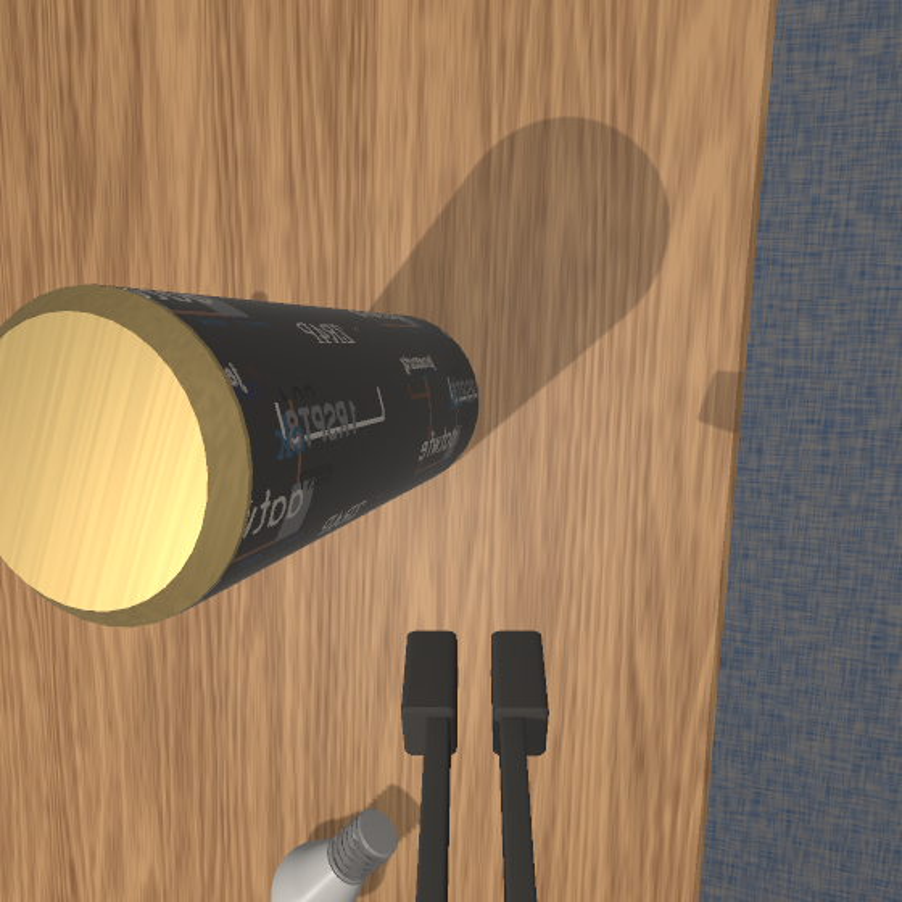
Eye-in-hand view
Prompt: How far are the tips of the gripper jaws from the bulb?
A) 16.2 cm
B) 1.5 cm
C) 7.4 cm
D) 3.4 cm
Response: A

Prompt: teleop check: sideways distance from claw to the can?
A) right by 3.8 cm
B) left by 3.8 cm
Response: B

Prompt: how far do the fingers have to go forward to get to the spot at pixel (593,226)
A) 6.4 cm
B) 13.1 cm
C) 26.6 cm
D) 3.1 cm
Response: B

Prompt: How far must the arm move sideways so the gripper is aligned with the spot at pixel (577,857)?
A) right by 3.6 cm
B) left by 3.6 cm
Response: A

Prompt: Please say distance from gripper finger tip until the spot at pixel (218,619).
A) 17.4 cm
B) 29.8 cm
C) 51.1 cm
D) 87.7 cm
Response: A

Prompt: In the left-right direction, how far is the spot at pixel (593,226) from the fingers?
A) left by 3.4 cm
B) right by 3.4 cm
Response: B

